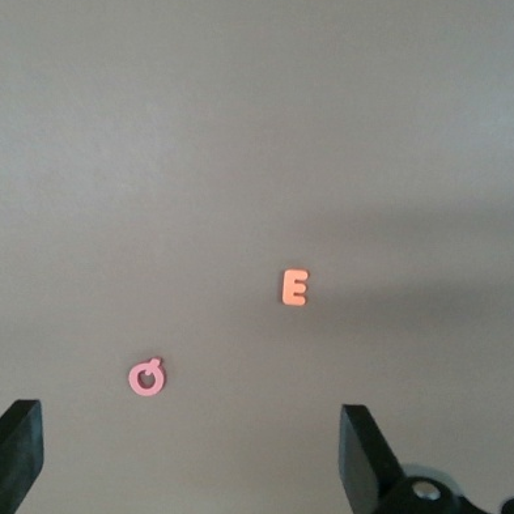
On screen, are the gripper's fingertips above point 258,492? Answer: yes
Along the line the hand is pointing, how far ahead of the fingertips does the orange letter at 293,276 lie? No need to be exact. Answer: roughly 29 cm
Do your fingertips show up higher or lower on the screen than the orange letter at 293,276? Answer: lower
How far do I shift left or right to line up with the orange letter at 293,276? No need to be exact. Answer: right: 7 cm
